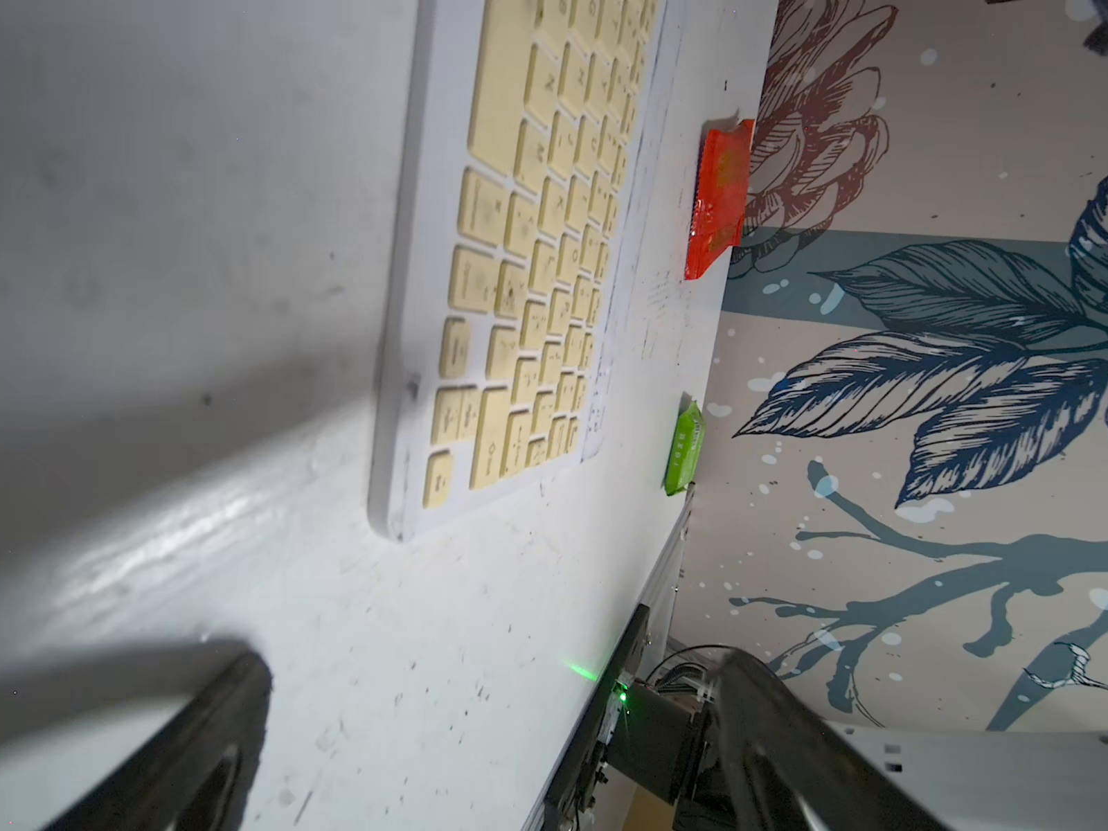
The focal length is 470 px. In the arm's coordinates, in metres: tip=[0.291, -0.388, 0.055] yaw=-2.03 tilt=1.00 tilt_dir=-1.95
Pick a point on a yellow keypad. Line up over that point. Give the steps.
Yellow keypad: pixel (519, 272)
Where the gripper would land: (354, 589)
Error right in the image ~ 0.070 m
Error up in the image ~ 0.063 m
Image right, in the arm's axes = (cos(yaw), sin(yaw)) = (cos(-2.03), sin(-2.03)) = (-0.443, -0.896)
Image up, in the arm's axes = (-sin(yaw), cos(yaw)) = (0.896, -0.443)
Move = error right * image right + error up * image up = 0.070 * (-0.443, -0.896) + 0.063 * (0.896, -0.443) = (0.025, -0.091) m
New position = tip + move = (0.291, -0.388) + (0.025, -0.091) = (0.316, -0.479) m
Length of the move = sqrt(0.025**2 + (-0.091)**2) = 0.094 m
Lined up before moving (within 0.02 m)? 0.094 >= 0.02, so no
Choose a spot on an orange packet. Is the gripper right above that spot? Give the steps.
Orange packet: pixel (721, 200)
Where the gripper would land: (354, 589)
Error right in the image ~ 0.310 m
Error up in the image ~ 0.080 m
Image right, in the arm's axes = (cos(yaw), sin(yaw)) = (cos(-2.03), sin(-2.03)) = (-0.443, -0.896)
Image up, in the arm's axes = (-sin(yaw), cos(yaw)) = (0.896, -0.443)
Move = error right * image right + error up * image up = 0.310 * (-0.443, -0.896) + 0.080 * (0.896, -0.443) = (-0.066, -0.313) m
New position = tip + move = (0.291, -0.388) + (-0.066, -0.313) = (0.225, -0.701) m
Length of the move = sqrt((-0.066)**2 + (-0.313)**2) = 0.320 m
Lined up (within 0.02 m)? 0.320 >= 0.02, so no
